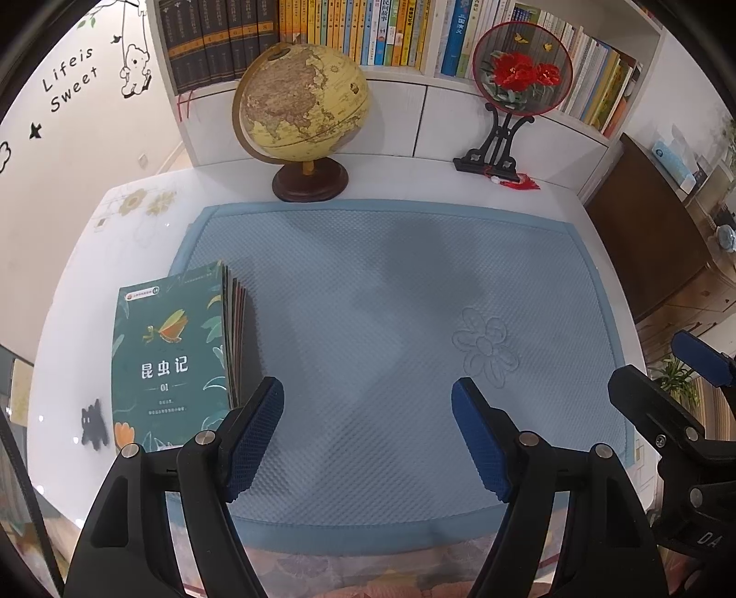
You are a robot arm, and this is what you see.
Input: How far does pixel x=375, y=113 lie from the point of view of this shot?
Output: about 45.1cm
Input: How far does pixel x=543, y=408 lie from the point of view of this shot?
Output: about 30.6cm
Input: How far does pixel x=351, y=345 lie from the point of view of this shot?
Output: about 33.6cm
